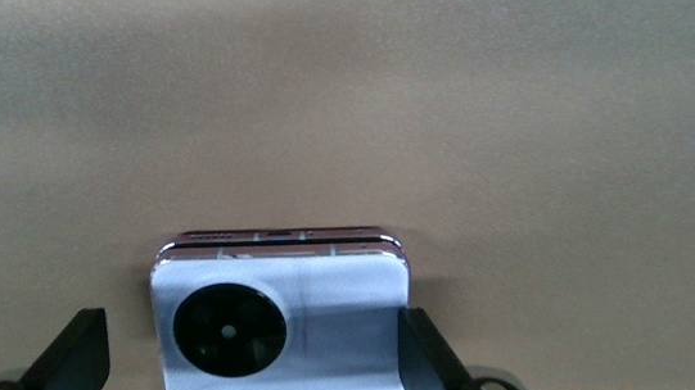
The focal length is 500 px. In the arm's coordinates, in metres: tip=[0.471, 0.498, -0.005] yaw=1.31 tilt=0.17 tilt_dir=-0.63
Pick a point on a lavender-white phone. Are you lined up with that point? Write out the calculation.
Lavender-white phone: pixel (297, 339)
Spot straight below the gripper: (254, 314)
Error right in the picture: about 0.015 m
Error up in the picture: about 0.007 m, after correcting for the viewing angle (in raw pixels, the point is below the landing spot)
Picture right, in the arm's axes = (cos(yaw), sin(yaw)) = (cos(1.31), sin(1.31)) = (0.258, 0.966)
Picture up, in the arm's axes = (-sin(yaw), cos(yaw)) = (-0.966, 0.258)
Move = error right * picture right + error up * picture up = 0.015 * (0.258, 0.966) + 0.007 * (-0.966, 0.258) = (-0.003, 0.016) m
New position = tip + move = (0.471, 0.498) + (-0.003, 0.016) = (0.468, 0.514) m
Length of the move = sqrt((-0.003)^2 + 0.016^2) = 0.016 m
Lined up (within 0.02 m)? 0.016 < 0.02, so yes
